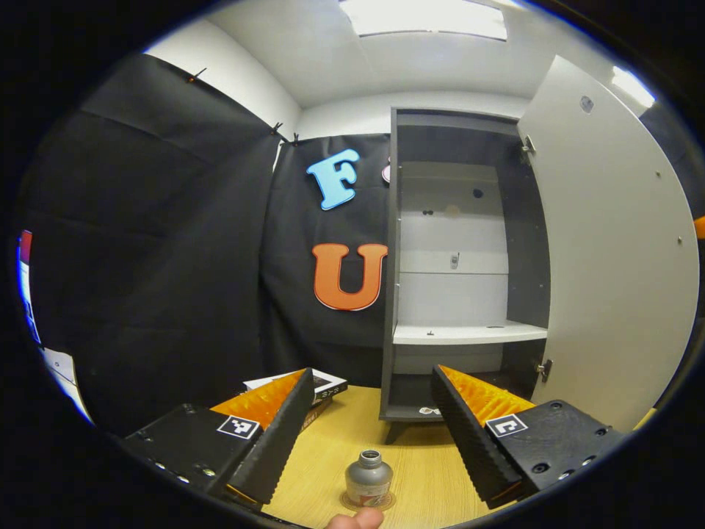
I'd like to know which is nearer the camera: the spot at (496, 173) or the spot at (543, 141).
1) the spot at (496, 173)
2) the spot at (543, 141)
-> 2)
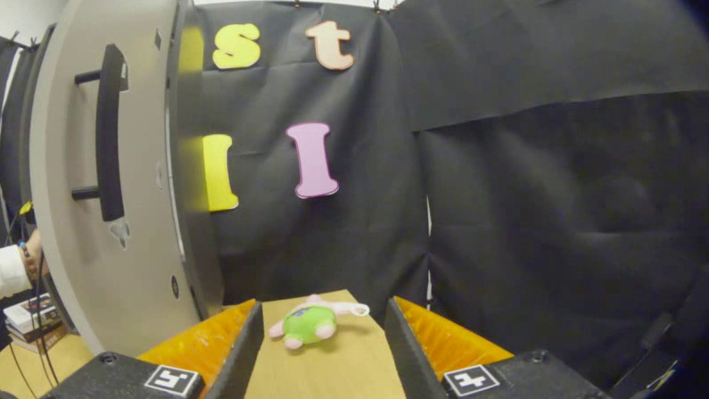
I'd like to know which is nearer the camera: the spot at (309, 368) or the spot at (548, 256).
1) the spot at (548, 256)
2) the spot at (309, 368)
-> 2)
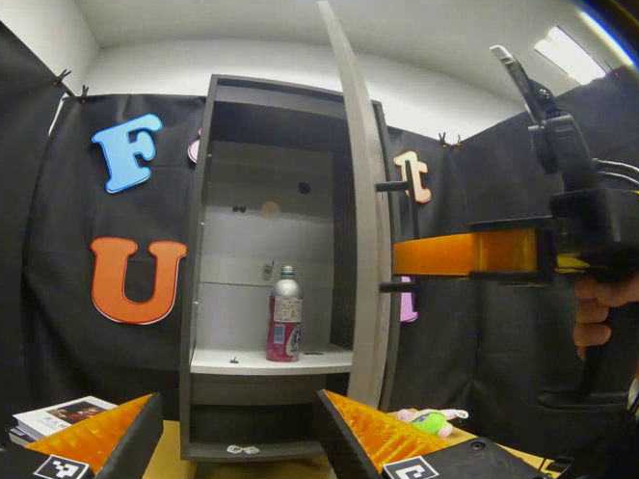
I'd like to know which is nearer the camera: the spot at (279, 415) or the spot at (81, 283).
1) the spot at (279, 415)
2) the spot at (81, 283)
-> 1)
